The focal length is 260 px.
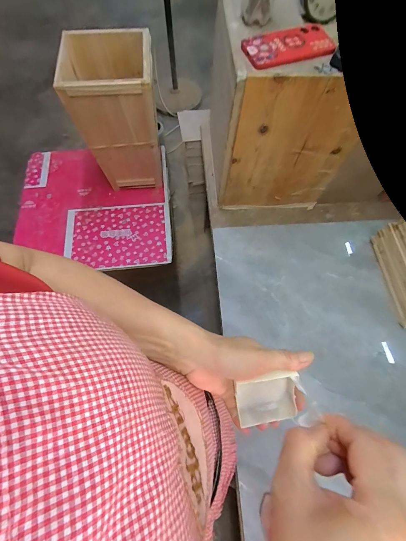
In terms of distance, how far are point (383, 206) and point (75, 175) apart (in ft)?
3.789

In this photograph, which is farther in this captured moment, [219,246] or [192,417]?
[219,246]

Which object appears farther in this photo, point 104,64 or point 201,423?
point 104,64

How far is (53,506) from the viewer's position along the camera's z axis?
0.365 ft

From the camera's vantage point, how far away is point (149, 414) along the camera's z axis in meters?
0.170

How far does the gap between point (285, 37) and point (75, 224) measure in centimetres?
88.8

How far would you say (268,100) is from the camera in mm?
467

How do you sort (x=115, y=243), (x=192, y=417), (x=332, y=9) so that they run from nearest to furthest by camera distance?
(x=192, y=417)
(x=332, y=9)
(x=115, y=243)

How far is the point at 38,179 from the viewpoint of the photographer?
1090mm

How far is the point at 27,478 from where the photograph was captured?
4.33 inches

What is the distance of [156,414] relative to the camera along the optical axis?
0.177 m

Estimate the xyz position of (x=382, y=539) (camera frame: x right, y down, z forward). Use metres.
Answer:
(0.094, 0.141, 0.134)

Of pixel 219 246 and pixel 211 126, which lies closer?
pixel 219 246

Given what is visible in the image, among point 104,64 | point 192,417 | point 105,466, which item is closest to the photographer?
point 105,466

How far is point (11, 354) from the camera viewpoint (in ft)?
0.432

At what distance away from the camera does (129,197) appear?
1066 millimetres

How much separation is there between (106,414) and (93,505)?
0.038 metres

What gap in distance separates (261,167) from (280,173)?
0.193 ft

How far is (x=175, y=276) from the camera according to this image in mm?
1401

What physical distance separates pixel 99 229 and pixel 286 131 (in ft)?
2.513

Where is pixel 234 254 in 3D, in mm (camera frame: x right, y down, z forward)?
(86, -45, 710)

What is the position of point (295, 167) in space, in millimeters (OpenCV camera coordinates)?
(227, -254, 629)

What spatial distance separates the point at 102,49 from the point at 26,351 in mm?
924
